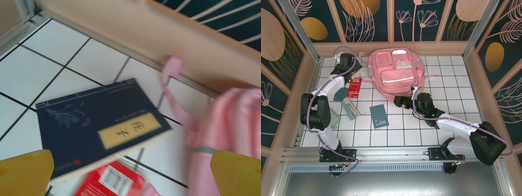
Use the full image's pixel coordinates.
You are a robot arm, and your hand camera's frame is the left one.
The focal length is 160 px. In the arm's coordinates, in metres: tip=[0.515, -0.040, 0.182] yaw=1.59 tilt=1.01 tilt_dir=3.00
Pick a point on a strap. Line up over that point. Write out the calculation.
Strap: at (172, 67)
Where the gripper would land: (102, 178)
Gap right in the picture: about 0.130 m
Gap up in the picture: about 0.221 m
Picture right, in the arm's axes = (cos(yaw), sin(yaw)) = (cos(1.59), sin(1.59)) = (-0.019, 1.000)
Picture up, in the arm's axes = (-sin(yaw), cos(yaw)) = (-1.000, -0.019)
Move = gap right * picture right + gap up * picture up = 0.130 * (-0.019, 1.000) + 0.221 * (-1.000, -0.019) = (-0.223, 0.126) m
New position = tip + move = (0.515, -0.040) + (-0.223, 0.126) = (0.292, 0.086) m
Distance to move = sqrt((-0.223)^2 + 0.126^2) = 0.256 m
Already lined up (within 0.02 m)? 0.256 >= 0.02, so no
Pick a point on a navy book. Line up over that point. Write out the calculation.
Navy book: at (98, 127)
Where the gripper would land: (102, 178)
Gap right in the picture: about -0.015 m
Gap up in the picture: about 0.071 m
Picture right, in the arm's axes = (cos(yaw), sin(yaw)) = (cos(1.59), sin(1.59)) = (-0.019, 1.000)
Picture up, in the arm's axes = (-sin(yaw), cos(yaw)) = (-1.000, -0.019)
Move = gap right * picture right + gap up * picture up = -0.015 * (-0.019, 1.000) + 0.071 * (-1.000, -0.019) = (-0.071, -0.016) m
New position = tip + move = (0.515, -0.040) + (-0.071, -0.016) = (0.444, -0.056) m
Distance to move = sqrt((-0.071)^2 + (-0.016)^2) = 0.073 m
Already lined up (within 0.02 m)? 0.073 >= 0.02, so no
